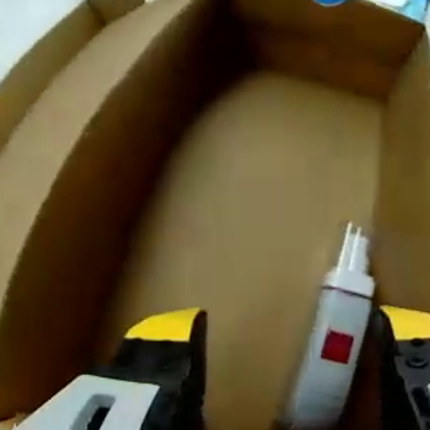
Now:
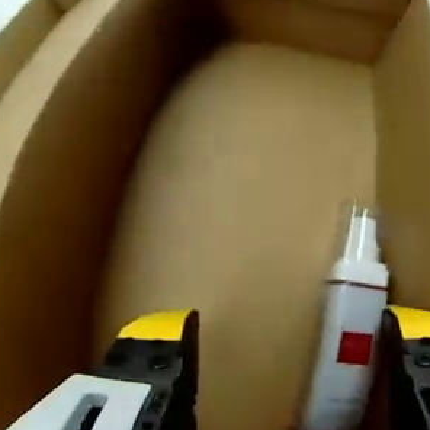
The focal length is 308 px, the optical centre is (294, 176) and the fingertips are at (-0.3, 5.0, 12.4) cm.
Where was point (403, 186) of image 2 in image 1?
[394, 210]
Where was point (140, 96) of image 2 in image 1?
[171, 115]
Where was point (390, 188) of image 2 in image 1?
[384, 211]
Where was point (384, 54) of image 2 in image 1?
[392, 91]
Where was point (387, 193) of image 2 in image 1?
[381, 216]
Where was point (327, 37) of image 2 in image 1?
[343, 72]
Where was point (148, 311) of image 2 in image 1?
[158, 311]
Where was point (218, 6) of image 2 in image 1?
[248, 36]
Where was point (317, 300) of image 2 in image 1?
[310, 304]
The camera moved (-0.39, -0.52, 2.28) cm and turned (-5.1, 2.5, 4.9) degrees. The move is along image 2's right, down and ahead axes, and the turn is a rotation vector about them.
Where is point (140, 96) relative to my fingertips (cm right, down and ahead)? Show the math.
In image 1: (171, 115)
Lens distortion: too large to triangulate
Depth: about 15.4 cm
Right of the camera: about -8.7 cm
Down from the camera: about -4.5 cm
Offset = (right, down, depth) - fingertips = (-8.7, -4.5, 15.4) - (-0.3, 5.0, 12.4) = (-8.4, -9.5, 3.0) cm
Between the fingers? no
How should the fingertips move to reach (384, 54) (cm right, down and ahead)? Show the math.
In image 1: (392, 91)
Lens distortion: too large to triangulate
Depth: about 20.6 cm
Right of the camera: about 6.6 cm
Down from the camera: about -8.9 cm
Offset = (right, down, depth) - fingertips = (6.6, -8.9, 20.6) - (-0.3, 5.0, 12.4) = (6.9, -13.9, 8.2) cm
Between the fingers? no
